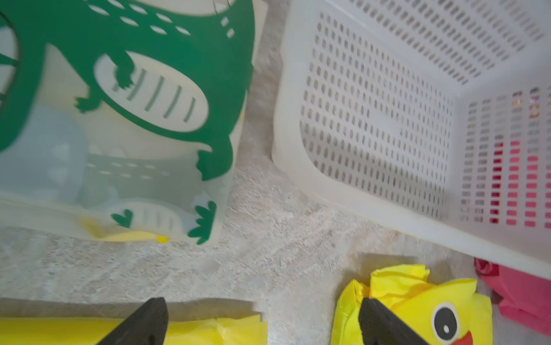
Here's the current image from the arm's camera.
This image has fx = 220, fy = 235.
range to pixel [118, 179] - 5.3 inches.
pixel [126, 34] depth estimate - 5.6 inches.
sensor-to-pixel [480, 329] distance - 12.5 inches.
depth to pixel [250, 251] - 7.7 inches.
